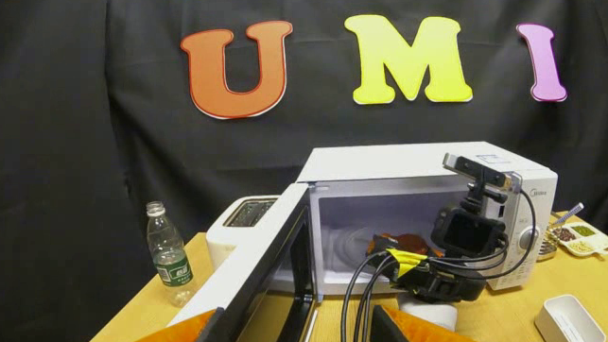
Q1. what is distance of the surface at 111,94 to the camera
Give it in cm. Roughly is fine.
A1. About 71 cm.

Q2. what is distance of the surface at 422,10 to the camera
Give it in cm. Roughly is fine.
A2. About 71 cm.

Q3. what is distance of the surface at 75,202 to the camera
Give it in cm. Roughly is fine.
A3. About 62 cm.

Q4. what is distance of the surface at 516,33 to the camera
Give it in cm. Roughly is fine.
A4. About 67 cm.

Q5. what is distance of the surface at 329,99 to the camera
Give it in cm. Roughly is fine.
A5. About 77 cm.

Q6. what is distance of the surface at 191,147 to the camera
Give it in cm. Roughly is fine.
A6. About 77 cm.

